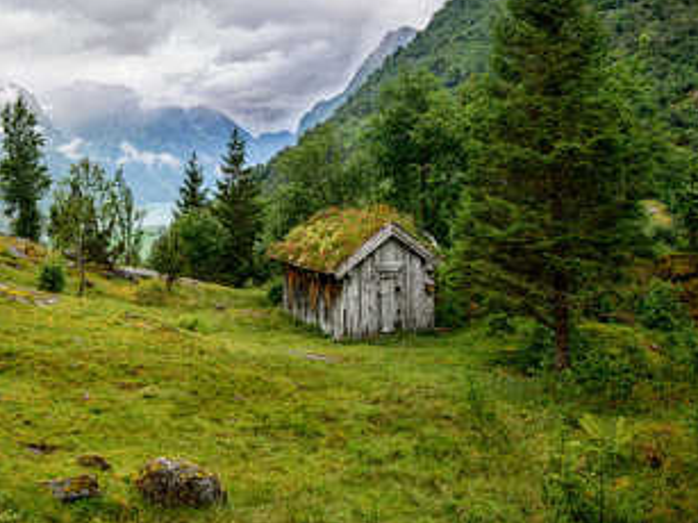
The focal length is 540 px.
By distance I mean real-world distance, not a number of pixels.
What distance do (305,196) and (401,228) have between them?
22.1 m

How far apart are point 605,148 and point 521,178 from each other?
7.86ft

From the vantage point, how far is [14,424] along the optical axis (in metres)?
9.61

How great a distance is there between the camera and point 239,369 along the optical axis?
54.5ft

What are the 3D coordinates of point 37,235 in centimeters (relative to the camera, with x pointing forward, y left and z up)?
(6175, 3963, 282)

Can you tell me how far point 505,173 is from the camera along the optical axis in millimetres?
19903

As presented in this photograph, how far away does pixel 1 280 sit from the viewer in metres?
30.1

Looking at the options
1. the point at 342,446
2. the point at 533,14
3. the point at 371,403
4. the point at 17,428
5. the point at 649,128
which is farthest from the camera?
the point at 649,128

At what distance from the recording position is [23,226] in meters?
59.8

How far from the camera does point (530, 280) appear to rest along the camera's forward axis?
20554 mm

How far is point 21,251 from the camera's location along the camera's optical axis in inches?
1814

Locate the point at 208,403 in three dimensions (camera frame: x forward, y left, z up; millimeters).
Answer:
(13575, 3604, -3446)

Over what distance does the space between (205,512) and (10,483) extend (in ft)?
9.53

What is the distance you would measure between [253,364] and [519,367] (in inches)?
387

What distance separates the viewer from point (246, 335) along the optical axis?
2808 cm

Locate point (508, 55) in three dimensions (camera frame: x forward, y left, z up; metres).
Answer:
(19.23, -4.99, 6.98)

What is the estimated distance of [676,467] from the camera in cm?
1249

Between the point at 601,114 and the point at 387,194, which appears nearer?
the point at 601,114

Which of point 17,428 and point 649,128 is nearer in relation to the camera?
point 17,428

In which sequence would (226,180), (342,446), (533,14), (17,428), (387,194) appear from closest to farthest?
(17,428), (342,446), (533,14), (387,194), (226,180)

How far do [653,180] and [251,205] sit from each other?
45.6 m

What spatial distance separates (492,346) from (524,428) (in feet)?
37.7

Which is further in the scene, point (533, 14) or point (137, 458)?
point (533, 14)
